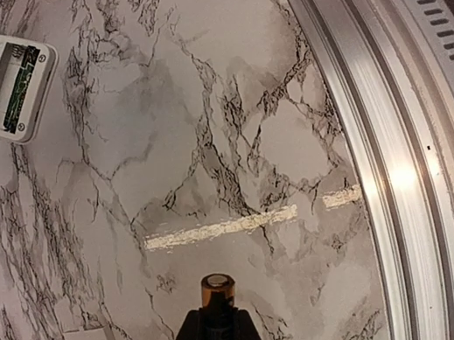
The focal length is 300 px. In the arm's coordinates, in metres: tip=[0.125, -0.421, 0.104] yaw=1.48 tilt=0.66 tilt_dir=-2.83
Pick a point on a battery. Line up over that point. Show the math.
Battery: pixel (217, 288)
Going straight down, the gripper lands at: (218, 323)
Error right in the picture ≈ 0.004 m
Error up in the picture ≈ 0.015 m
Picture right, in the arm's axes = (cos(yaw), sin(yaw)) = (cos(1.48), sin(1.48)) = (0.091, 0.996)
Picture up, in the arm's axes = (-sin(yaw), cos(yaw)) = (-0.996, 0.091)
Move = error right × picture right + error up × picture up = 0.004 × (0.091, 0.996) + 0.015 × (-0.996, 0.091) = (-0.015, 0.005) m
Goal = tip + move = (0.125, -0.421) + (-0.015, 0.005) = (0.110, -0.416) m
Distance to move = √((-0.015)² + 0.005²) = 0.016 m
Lined up before moving (within 0.02 m)? 0.016 < 0.02, so yes
